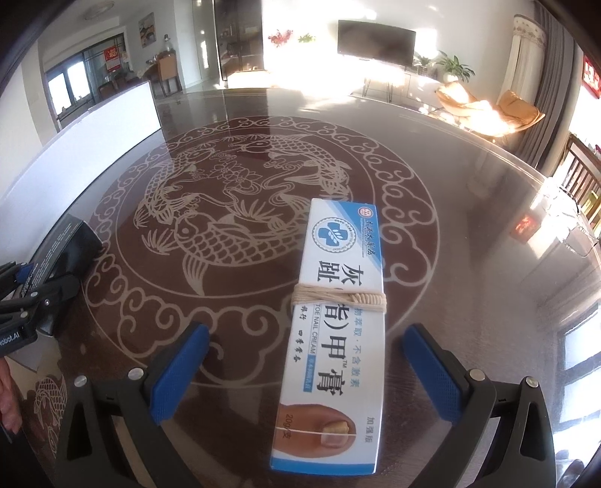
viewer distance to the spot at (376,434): 2.5 inches.
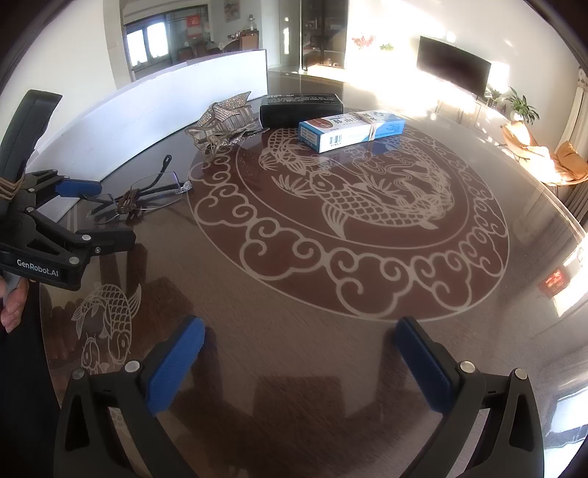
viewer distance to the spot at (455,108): 66.6 inches.
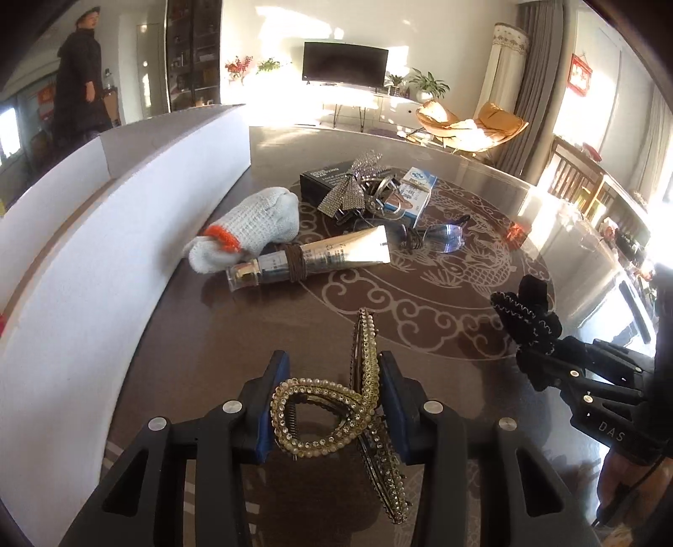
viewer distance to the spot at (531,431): 5.1 inches.
